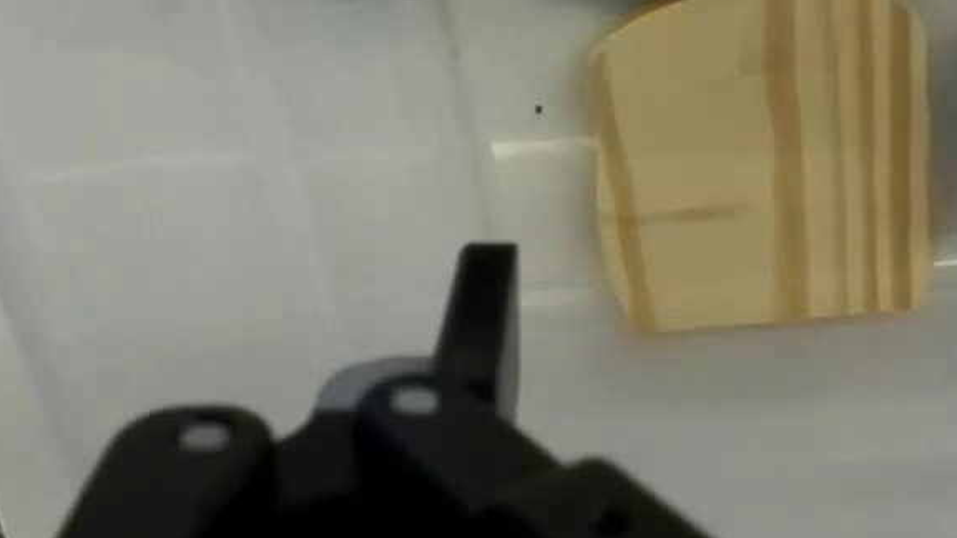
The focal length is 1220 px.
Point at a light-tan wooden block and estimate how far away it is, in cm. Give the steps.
Position in the image: (755, 83)
Edge pixels: (599, 169), (930, 141)
Size in pixels = √((930 - 599)² + (169 - 141)²) = 332 px
True size ≈ 6.5 cm
Distance from the camera = focal length · true size / size in pixels = 1220 · 6.5 / 332 = 23.9 cm
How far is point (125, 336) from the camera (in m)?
0.267
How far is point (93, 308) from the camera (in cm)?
26.5
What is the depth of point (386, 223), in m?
0.255
